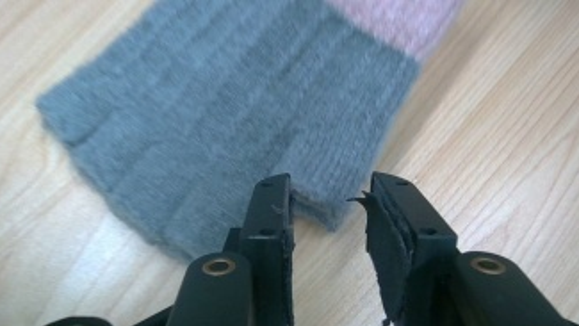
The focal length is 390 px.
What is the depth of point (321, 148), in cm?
13.3
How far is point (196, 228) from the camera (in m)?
0.126
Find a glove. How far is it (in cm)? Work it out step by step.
Position in the image: (230, 107)
Edges: (50, 130), (387, 130)
Size in pixels = 387 - 50 = 337 px
Actual size: about 12.6 cm
Depth = focal length * actual size / size in pixels = 390 * 12.6 / 337 = 14.6 cm
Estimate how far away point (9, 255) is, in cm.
14.1
